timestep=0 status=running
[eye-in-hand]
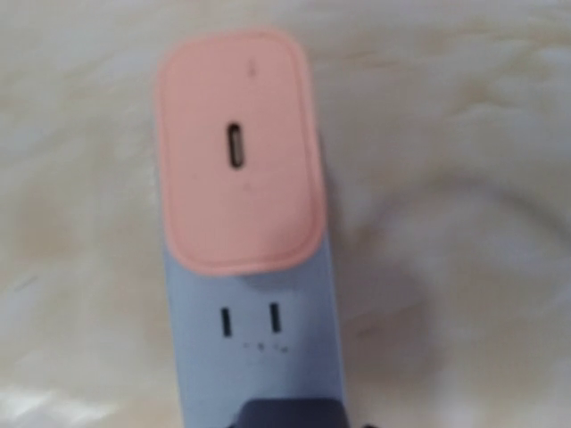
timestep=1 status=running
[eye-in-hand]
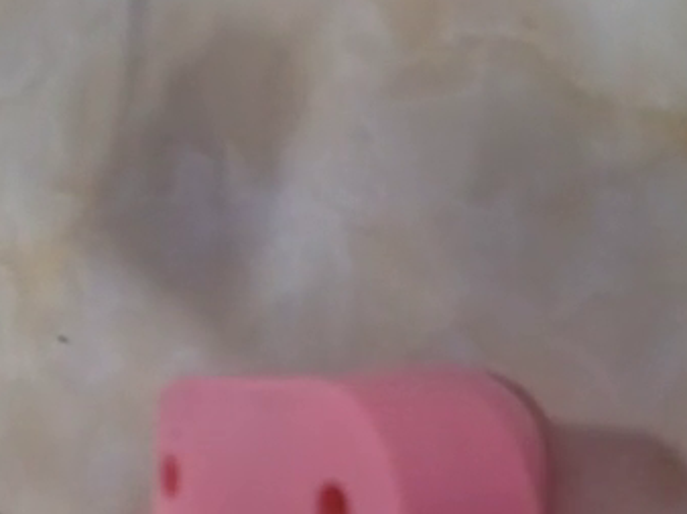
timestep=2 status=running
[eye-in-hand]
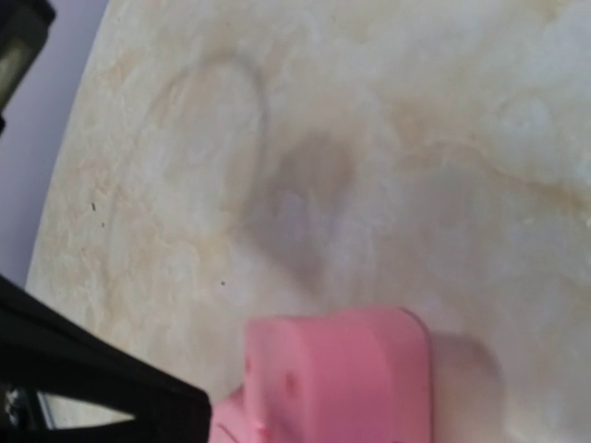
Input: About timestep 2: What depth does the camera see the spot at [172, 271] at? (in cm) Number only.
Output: 24.8
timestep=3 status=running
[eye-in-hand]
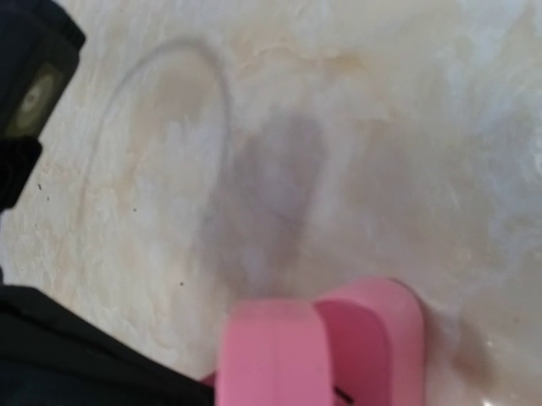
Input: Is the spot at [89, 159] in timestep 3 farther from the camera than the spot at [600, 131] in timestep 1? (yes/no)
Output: Yes.
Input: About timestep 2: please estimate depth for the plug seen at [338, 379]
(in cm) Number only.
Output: 10.8
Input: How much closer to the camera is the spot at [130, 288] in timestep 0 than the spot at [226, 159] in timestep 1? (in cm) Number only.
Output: 5.4
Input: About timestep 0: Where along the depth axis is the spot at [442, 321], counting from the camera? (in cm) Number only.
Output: 14.4
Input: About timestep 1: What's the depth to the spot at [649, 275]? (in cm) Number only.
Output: 13.9
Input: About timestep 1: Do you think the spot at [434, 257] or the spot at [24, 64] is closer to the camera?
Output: spot at [434, 257]
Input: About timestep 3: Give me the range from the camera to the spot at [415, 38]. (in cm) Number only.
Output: 12.5
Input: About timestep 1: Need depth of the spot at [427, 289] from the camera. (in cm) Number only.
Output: 16.3
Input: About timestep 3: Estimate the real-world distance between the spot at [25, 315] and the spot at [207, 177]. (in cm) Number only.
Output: 10.5
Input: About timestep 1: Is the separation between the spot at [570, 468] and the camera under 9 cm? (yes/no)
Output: No.
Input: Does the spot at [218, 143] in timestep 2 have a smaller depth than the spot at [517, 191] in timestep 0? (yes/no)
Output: No.
